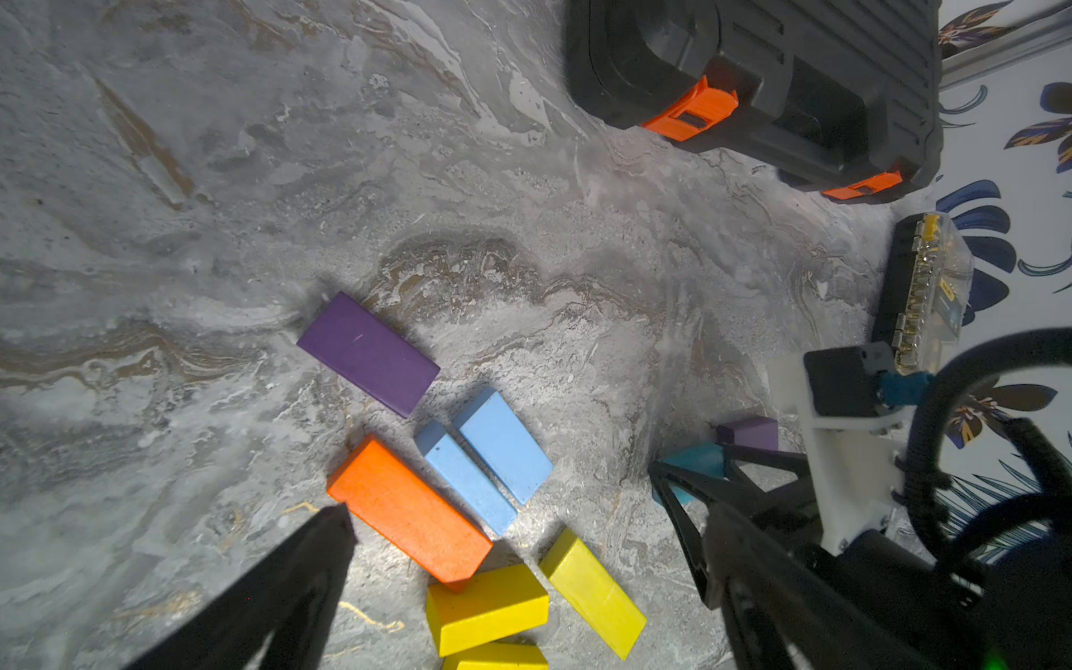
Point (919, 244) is 2.9 centimetres above the tabletop.
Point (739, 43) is 7.8 centimetres above the tabletop.
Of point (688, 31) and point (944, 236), point (688, 31) is higher.
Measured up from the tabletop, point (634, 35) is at 6.6 centimetres.
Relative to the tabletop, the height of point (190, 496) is 0.0 centimetres.
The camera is 20.8 centimetres above the tabletop.
